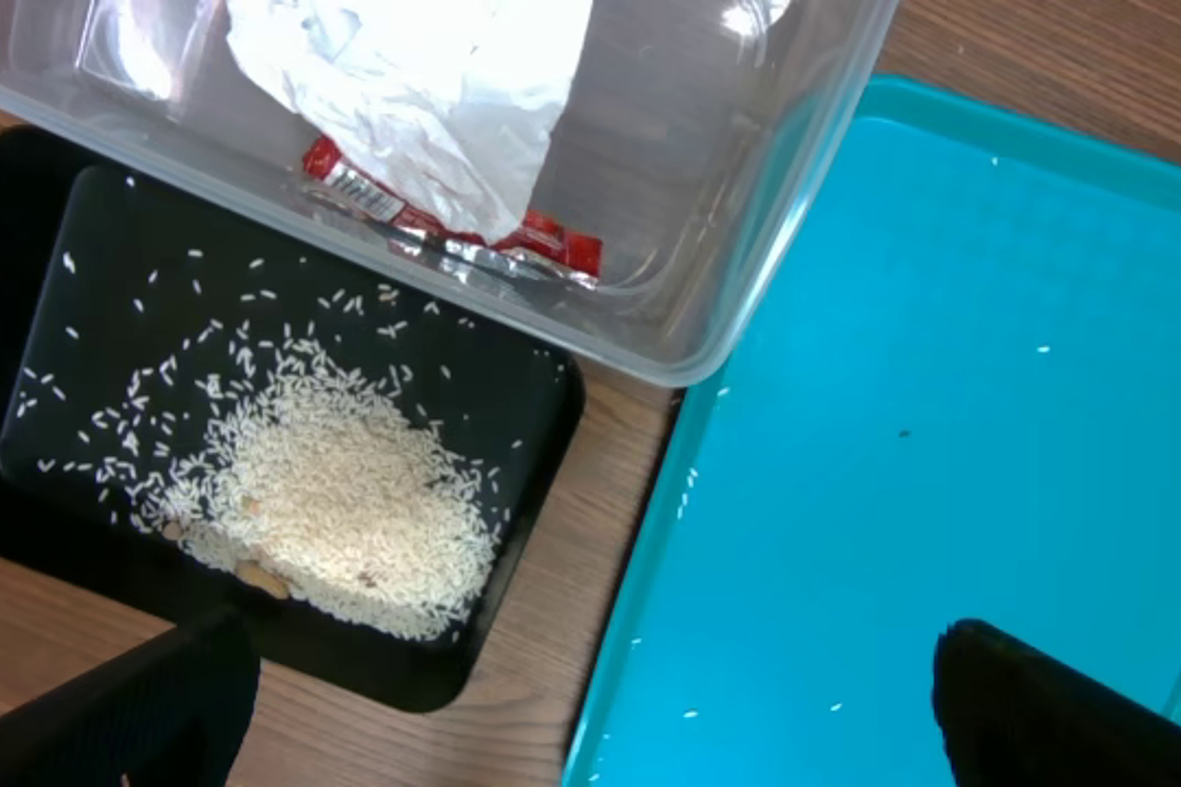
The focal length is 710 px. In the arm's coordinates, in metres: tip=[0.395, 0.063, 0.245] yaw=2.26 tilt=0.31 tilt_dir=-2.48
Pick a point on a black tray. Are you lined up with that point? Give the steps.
Black tray: at (20, 512)
Spot straight below the gripper: (593, 392)
Gap right in the picture ~ -0.281 m
Gap up in the picture ~ -0.063 m
Picture right, in the arm's axes = (cos(yaw), sin(yaw)) = (cos(2.26), sin(2.26)) = (-0.636, 0.772)
Picture up, in the arm's axes = (-sin(yaw), cos(yaw)) = (-0.772, -0.636)
Move = gap right * picture right + gap up * picture up = -0.281 * (-0.636, 0.772) + (-0.063) * (-0.772, -0.636) = (0.227, -0.177) m
Goal = tip + move = (0.395, 0.063) + (0.227, -0.177) = (0.622, -0.114) m
Length of the move = sqrt(0.227**2 + (-0.177)**2) = 0.288 m
Lined up (within 0.02 m)? 0.288 >= 0.02, so no
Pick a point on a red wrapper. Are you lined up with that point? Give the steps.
Red wrapper: at (569, 250)
Spot straight below the gripper: (593, 392)
Gap right in the picture ~ -0.010 m
Gap up in the picture ~ 0.064 m
Picture right, in the arm's axes = (cos(yaw), sin(yaw)) = (cos(2.26), sin(2.26)) = (-0.636, 0.772)
Picture up, in the arm's axes = (-sin(yaw), cos(yaw)) = (-0.772, -0.636)
Move = gap right * picture right + gap up * picture up = -0.010 * (-0.636, 0.772) + 0.064 * (-0.772, -0.636) = (-0.043, -0.048) m
Goal = tip + move = (0.395, 0.063) + (-0.043, -0.048) = (0.352, 0.015) m
Length of the move = sqrt((-0.043)**2 + (-0.048)**2) = 0.064 m
Lined up (within 0.02 m)? 0.064 >= 0.02, so no
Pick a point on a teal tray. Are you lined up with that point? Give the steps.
Teal tray: at (987, 427)
Spot straight below the gripper: (593, 392)
Gap right in the picture ~ 0.190 m
Gap up in the picture ~ -0.014 m
Picture right, in the arm's axes = (cos(yaw), sin(yaw)) = (cos(2.26), sin(2.26)) = (-0.636, 0.772)
Picture up, in the arm's axes = (-sin(yaw), cos(yaw)) = (-0.772, -0.636)
Move = gap right * picture right + gap up * picture up = 0.190 * (-0.636, 0.772) + (-0.014) * (-0.772, -0.636) = (-0.110, 0.156) m
Goal = tip + move = (0.395, 0.063) + (-0.110, 0.156) = (0.285, 0.219) m
Length of the move = sqrt((-0.110)**2 + 0.156**2) = 0.191 m
Lined up (within 0.02 m)? 0.191 >= 0.02, so no
